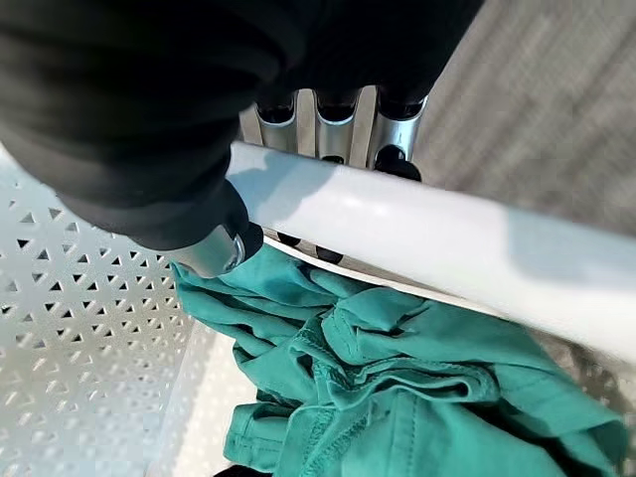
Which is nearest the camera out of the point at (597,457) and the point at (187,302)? the point at (597,457)
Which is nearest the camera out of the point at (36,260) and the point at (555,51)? the point at (36,260)
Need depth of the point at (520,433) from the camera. I'd say 130 mm.
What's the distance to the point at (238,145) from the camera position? 117 mm or so.
